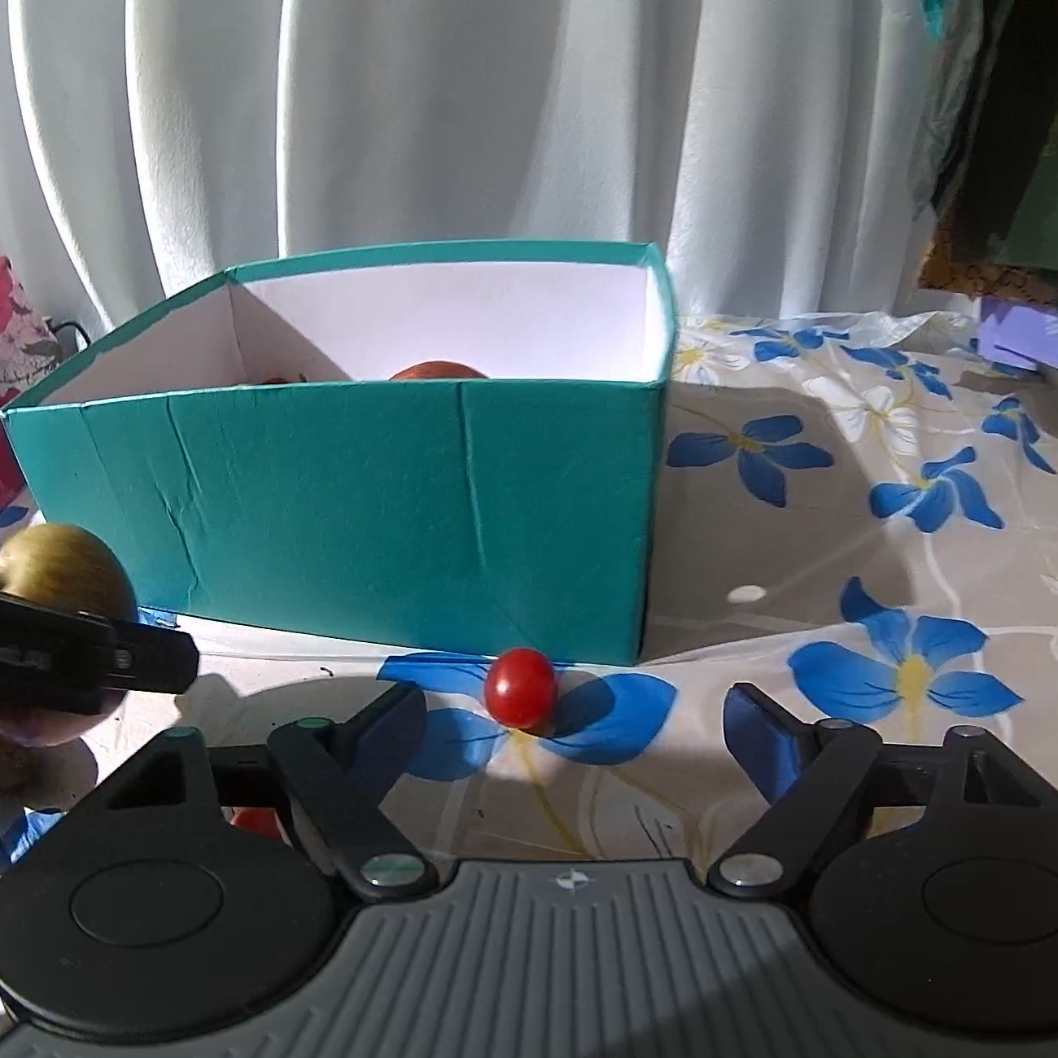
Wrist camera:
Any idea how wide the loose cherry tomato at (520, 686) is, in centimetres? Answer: 2.5 centimetres.
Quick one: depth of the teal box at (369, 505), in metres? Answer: 0.184 metres.
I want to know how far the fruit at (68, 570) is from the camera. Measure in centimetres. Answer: 12.7 centimetres.
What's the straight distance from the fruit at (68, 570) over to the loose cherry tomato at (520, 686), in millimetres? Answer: 145 millimetres.
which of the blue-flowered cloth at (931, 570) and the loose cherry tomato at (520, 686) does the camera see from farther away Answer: The blue-flowered cloth.
